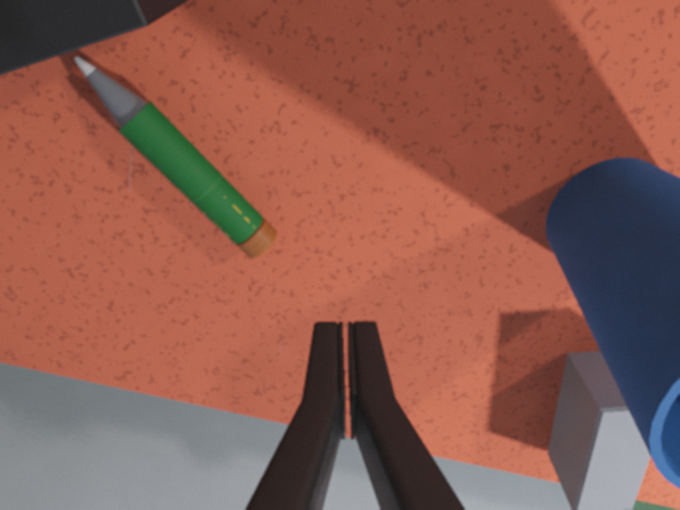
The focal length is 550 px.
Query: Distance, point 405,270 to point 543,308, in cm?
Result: 7 cm
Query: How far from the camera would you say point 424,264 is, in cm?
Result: 25 cm
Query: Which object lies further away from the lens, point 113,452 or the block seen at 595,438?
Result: point 113,452
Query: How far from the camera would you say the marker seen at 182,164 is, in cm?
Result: 21 cm
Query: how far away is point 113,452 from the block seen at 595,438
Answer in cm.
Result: 55 cm
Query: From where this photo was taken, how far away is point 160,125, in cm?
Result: 20 cm
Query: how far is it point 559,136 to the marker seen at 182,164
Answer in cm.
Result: 15 cm
